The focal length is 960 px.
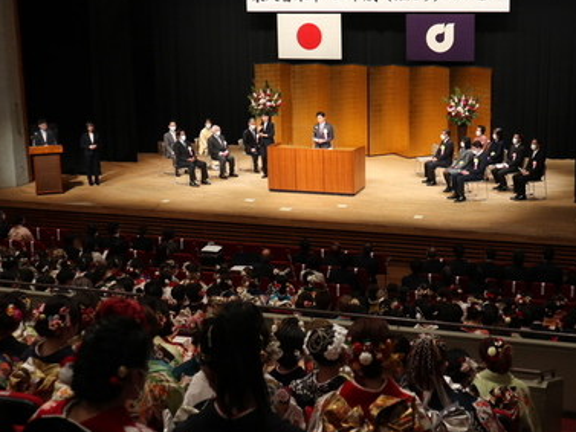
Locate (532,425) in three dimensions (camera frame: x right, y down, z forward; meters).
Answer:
(1.29, 1.11, 5.02)

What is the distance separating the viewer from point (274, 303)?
796 cm

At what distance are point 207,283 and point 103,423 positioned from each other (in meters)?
6.34

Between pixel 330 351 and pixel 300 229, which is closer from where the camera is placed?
pixel 330 351

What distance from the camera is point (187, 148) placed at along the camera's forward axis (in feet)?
52.7

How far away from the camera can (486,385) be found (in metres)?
4.84

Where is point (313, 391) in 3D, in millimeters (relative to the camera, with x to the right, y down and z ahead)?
(107, 720, 3931)

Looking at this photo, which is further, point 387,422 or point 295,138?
point 295,138

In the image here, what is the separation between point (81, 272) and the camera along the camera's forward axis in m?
9.46

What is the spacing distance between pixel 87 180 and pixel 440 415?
43.8ft

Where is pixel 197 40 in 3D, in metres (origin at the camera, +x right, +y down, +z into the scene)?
(-1.81, -3.53, 19.33)

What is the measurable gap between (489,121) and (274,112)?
13.0 ft

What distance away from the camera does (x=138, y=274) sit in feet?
29.5

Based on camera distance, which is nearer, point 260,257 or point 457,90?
point 260,257

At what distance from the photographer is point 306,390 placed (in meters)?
3.96

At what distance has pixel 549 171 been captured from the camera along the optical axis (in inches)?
648

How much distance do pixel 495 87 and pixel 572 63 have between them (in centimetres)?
141

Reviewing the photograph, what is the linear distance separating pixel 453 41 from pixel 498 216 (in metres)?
4.97

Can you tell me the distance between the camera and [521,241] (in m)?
12.1

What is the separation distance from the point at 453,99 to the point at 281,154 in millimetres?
3246

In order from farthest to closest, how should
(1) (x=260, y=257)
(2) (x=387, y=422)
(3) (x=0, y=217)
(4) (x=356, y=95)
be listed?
(4) (x=356, y=95)
(3) (x=0, y=217)
(1) (x=260, y=257)
(2) (x=387, y=422)

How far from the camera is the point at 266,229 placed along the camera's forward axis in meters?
13.4

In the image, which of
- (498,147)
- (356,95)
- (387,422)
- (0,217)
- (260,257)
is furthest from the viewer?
(356,95)
